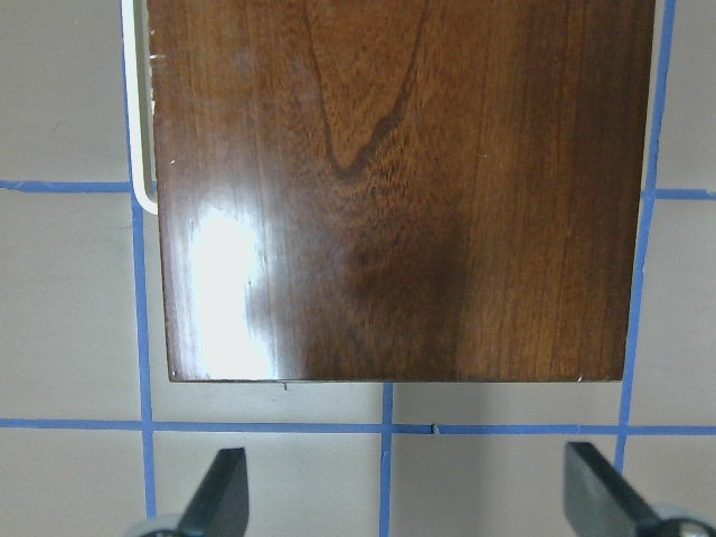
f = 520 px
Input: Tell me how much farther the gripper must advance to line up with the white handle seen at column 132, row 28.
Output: 6.9 inches
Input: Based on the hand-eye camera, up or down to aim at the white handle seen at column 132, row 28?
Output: up
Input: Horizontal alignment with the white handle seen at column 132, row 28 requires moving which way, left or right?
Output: left
